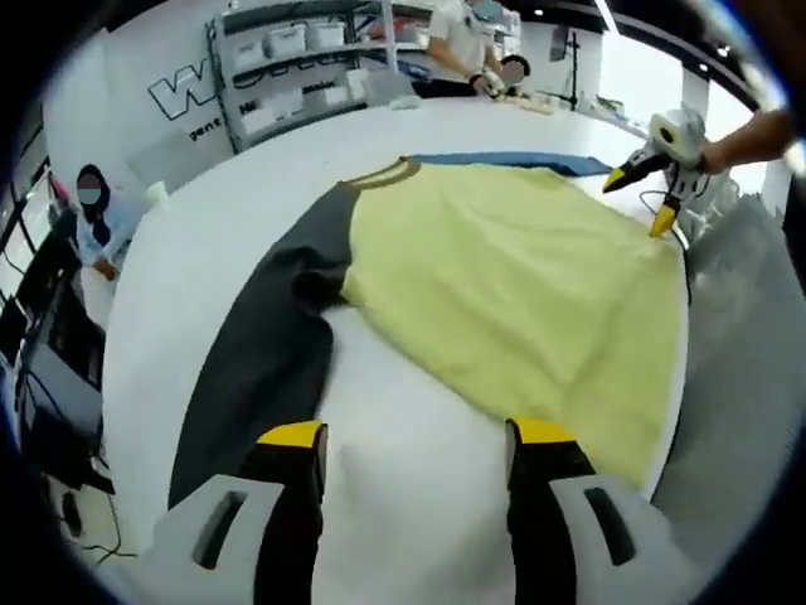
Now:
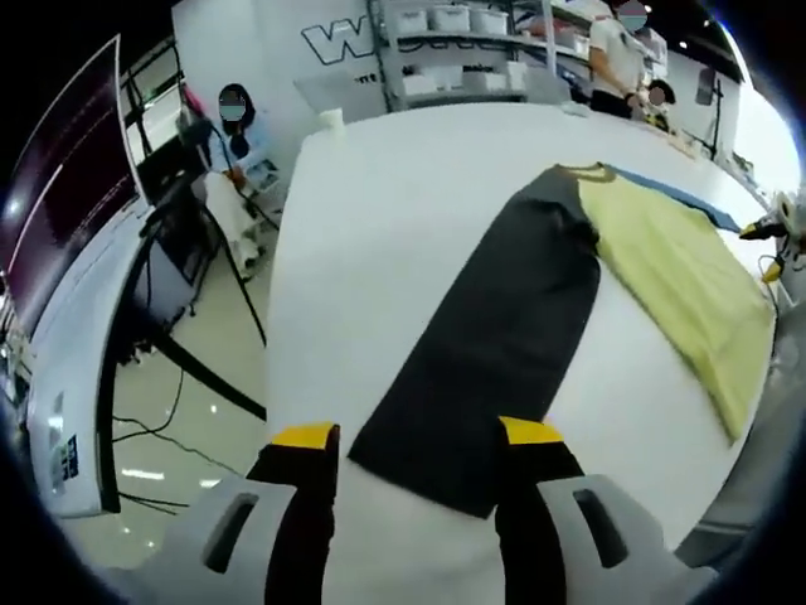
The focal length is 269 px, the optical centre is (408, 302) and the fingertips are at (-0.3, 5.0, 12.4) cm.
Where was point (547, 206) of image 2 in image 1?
[291, 257]
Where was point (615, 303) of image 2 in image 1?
[369, 368]
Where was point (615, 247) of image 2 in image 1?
[369, 283]
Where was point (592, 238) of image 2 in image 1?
[330, 288]
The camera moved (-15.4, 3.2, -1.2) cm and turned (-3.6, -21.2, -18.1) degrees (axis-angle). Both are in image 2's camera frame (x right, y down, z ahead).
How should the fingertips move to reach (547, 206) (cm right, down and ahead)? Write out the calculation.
In image 1: (291, 257)
Lens distortion: too large to triangulate
Depth ≈ 26.5 cm
Right of the camera ≈ 16.0 cm
Down from the camera ≈ -11.1 cm
From the fingertips = (right, down, depth) - fingertips = (16.0, -11.1, 26.5) - (-0.3, 5.0, 12.4) = (16.3, -16.1, 14.1) cm
Would closing now pinch that exact spot? no
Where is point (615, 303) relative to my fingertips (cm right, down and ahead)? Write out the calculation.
In image 1: (369, 368)
Lens distortion: too large to triangulate
Depth ≈ 18.1 cm
Right of the camera ≈ 17.9 cm
Down from the camera ≈ 0.1 cm
From the fingertips = (right, down, depth) - fingertips = (17.9, 0.1, 18.1) - (-0.3, 5.0, 12.4) = (18.2, -4.9, 5.7) cm
Would closing now pinch that exact spot? no
